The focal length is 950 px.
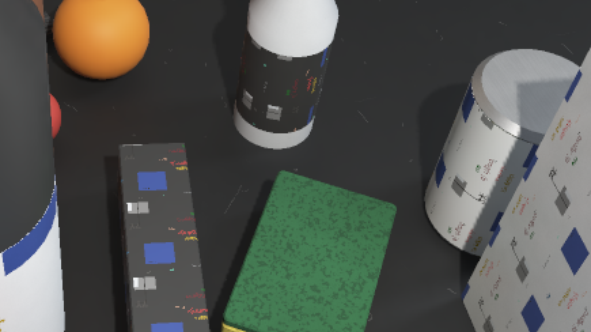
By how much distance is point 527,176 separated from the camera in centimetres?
48.7

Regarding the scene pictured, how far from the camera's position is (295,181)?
0.565m

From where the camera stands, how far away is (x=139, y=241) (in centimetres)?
51.3

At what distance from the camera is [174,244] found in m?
0.515

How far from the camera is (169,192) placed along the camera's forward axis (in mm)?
538

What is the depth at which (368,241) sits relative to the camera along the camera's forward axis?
544 mm

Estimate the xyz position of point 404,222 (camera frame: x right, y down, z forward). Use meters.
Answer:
(0.067, 0.035, 0.604)

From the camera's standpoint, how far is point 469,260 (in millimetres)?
592

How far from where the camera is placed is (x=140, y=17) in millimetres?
620

